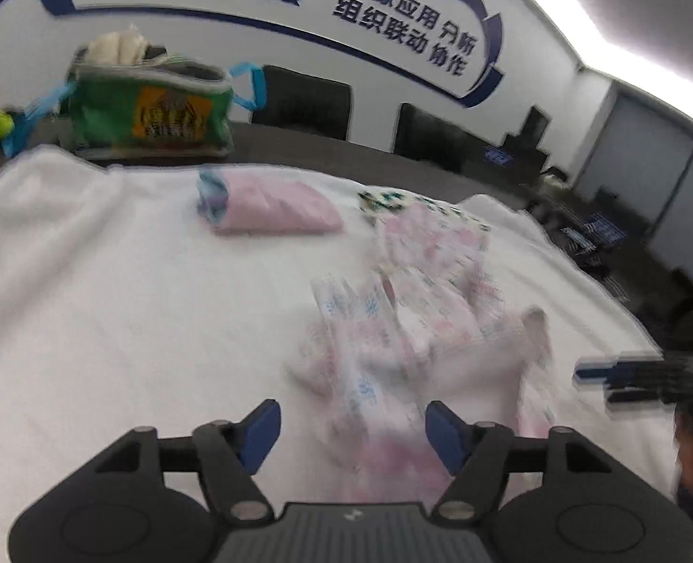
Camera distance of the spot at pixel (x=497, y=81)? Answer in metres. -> 2.917 metres
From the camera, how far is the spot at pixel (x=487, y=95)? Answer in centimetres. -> 299.0 centimetres
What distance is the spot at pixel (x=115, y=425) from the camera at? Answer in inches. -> 5.7 inches
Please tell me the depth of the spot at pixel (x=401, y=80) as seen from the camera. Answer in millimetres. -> 2599 millimetres
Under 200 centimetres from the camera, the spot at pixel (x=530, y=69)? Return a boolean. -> false
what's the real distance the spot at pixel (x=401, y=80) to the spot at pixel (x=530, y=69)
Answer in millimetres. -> 1653 millimetres
